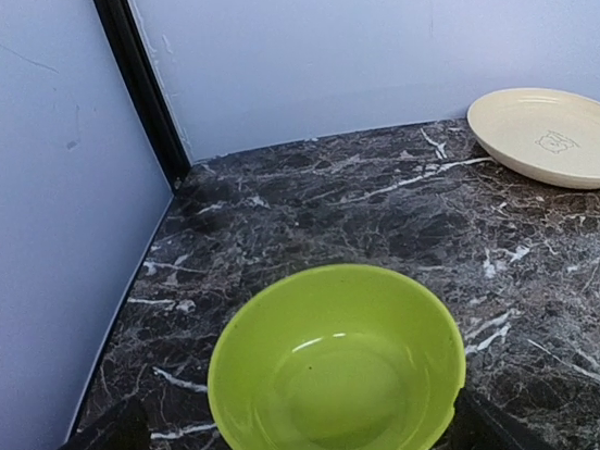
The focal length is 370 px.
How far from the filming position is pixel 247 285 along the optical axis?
270mm

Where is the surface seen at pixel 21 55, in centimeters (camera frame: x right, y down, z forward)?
(-24.4, -14.9, 24.0)

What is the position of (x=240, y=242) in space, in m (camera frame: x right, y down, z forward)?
(-0.050, 0.015, 0.311)

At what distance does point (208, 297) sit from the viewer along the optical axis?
26.8 cm

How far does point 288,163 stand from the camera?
401 millimetres

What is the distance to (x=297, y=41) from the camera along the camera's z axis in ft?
1.30

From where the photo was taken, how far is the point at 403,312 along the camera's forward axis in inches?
7.03

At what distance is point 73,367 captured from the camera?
0.858 ft

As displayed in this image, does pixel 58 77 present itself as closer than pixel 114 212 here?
Yes

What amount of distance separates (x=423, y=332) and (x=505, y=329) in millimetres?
68

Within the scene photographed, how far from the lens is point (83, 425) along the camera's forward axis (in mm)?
192

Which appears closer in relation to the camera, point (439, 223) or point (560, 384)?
point (560, 384)

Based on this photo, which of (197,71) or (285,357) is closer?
(285,357)

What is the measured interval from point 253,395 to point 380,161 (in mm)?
263

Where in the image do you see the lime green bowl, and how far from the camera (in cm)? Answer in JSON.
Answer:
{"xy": [336, 370], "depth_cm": 18.8}

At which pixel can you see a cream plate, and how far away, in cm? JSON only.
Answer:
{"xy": [559, 137], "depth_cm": 32.3}

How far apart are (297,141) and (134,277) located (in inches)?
9.62

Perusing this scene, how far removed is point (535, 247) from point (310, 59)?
31.6cm

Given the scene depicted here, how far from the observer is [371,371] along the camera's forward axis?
0.18 metres
